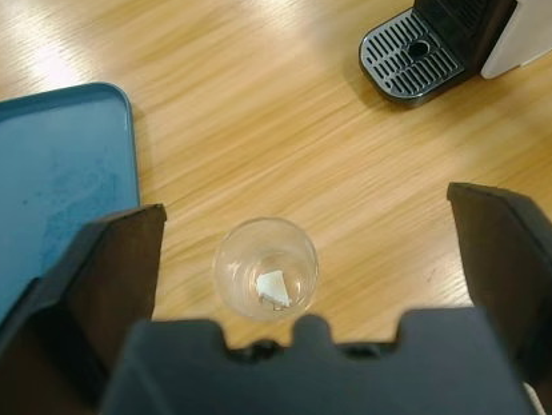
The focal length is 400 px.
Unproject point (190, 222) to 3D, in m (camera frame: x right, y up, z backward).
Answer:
(-0.079, -0.014, -0.372)

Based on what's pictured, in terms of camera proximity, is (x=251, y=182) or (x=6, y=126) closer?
(x=251, y=182)

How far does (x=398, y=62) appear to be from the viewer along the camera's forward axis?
37.1 cm

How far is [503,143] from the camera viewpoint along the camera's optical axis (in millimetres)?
357

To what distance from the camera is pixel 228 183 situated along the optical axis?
37.9 centimetres

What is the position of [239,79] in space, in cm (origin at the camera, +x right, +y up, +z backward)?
(-3.6, 12.8, -41.2)

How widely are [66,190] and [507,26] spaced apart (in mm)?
412

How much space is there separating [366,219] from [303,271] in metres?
0.073

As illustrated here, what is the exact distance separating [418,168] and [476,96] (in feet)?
0.309

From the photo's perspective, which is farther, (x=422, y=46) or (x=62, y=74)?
(x=62, y=74)

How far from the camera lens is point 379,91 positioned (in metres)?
0.374

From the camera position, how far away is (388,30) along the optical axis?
380mm

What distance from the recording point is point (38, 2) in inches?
18.74

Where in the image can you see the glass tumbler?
(266,270)

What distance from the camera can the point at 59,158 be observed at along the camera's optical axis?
0.408 metres

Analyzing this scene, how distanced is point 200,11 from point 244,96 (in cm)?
11.7

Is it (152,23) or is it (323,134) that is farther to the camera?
(152,23)

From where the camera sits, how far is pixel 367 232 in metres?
0.347
